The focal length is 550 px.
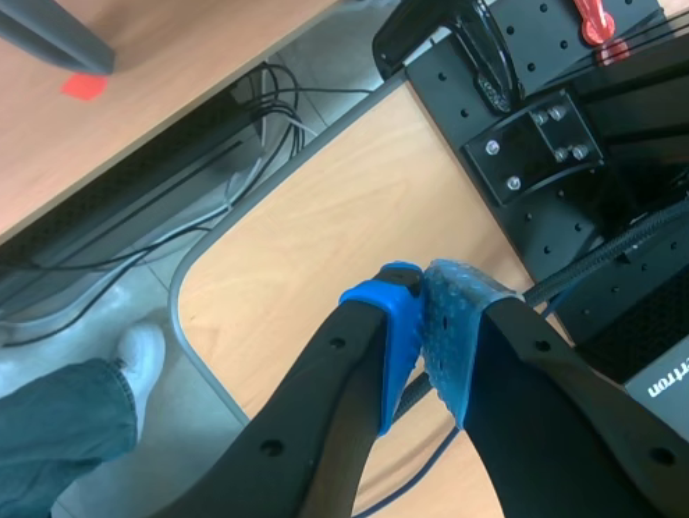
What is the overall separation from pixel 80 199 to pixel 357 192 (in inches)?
10.96

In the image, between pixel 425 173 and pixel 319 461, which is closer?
pixel 319 461

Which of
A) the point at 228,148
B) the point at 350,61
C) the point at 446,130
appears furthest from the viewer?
the point at 350,61

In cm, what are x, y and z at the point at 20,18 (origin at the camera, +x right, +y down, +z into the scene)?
(-14.1, -10.4, 24.5)

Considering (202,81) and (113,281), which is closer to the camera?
(202,81)

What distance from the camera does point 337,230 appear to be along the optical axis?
1.311ft

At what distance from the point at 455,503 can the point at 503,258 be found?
20.7 cm

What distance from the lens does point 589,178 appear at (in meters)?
0.40

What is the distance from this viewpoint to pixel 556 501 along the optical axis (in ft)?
0.26

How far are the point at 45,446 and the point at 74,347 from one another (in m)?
0.31

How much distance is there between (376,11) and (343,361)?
3.359 feet

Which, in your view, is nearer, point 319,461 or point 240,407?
point 319,461

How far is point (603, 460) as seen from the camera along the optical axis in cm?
6.7

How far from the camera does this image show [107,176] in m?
0.52

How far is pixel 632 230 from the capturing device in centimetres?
34.9

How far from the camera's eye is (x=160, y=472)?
111.7cm

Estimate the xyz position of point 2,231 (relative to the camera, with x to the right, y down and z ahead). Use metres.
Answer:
(-0.236, -0.019, 0.387)

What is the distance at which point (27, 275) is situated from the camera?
0.55m

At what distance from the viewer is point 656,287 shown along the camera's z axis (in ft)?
1.40

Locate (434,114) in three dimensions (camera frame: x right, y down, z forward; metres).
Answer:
(0.065, -0.103, 0.391)

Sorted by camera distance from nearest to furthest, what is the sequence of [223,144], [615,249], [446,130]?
[615,249] < [446,130] < [223,144]

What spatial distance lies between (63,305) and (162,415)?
11.28 inches

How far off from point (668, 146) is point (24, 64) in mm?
404
